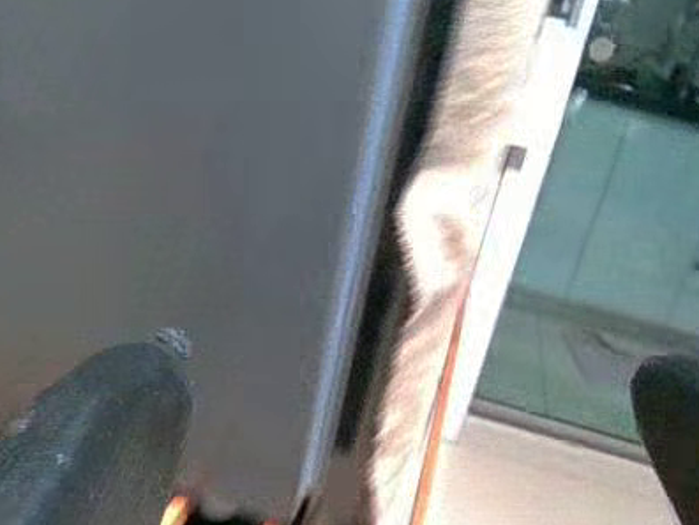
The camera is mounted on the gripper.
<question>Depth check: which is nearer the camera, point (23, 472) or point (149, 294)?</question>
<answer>point (23, 472)</answer>
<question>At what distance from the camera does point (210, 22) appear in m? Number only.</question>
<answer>0.255</answer>
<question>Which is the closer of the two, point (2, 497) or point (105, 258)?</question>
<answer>point (2, 497)</answer>
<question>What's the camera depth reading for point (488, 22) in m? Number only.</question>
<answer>0.253</answer>
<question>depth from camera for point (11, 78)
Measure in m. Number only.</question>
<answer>0.277</answer>
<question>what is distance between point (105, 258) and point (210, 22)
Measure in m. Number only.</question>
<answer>0.107</answer>
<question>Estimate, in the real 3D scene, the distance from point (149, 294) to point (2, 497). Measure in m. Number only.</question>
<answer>0.248</answer>
